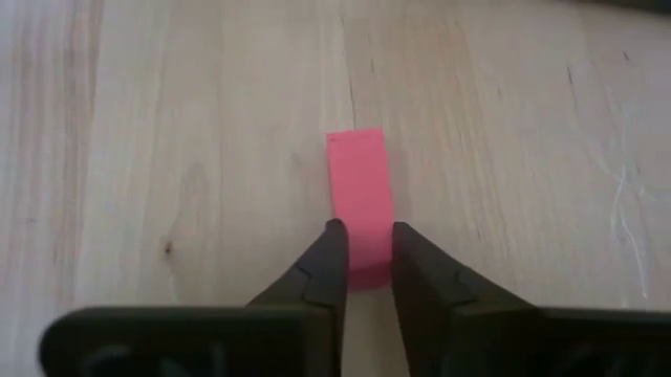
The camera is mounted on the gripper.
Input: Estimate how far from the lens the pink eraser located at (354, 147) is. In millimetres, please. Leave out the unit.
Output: 103
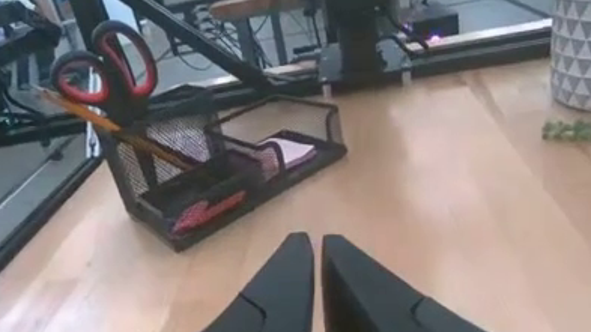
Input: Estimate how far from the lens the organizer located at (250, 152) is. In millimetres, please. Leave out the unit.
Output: 455
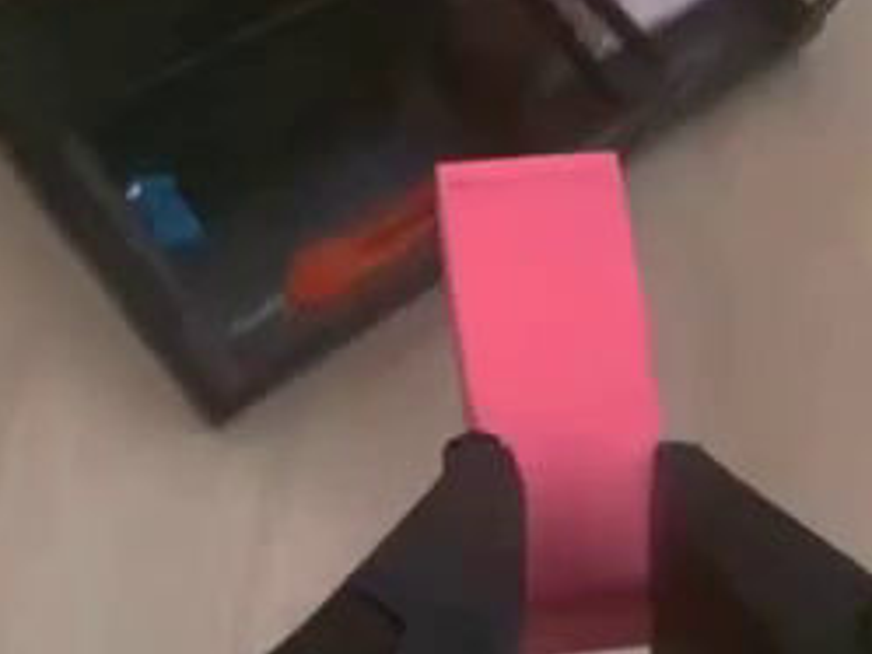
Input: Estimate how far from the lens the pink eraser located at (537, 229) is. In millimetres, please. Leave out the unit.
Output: 115
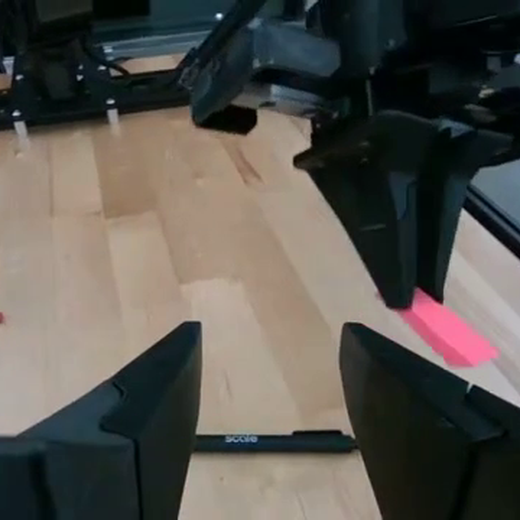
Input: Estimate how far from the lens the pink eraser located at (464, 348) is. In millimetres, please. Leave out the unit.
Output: 181
